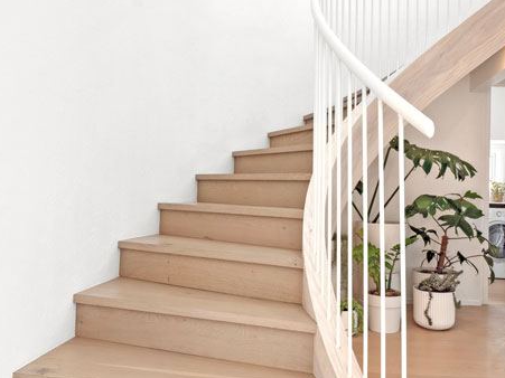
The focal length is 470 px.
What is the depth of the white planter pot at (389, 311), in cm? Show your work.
Edge pixels: (386, 294), (386, 334)
Real span: about 26.4 cm
Span in the image = 334 - 294 = 40 px
Distance = focal length * real span / span in the image = 470 * 26.4 / 40 = 310.2 cm
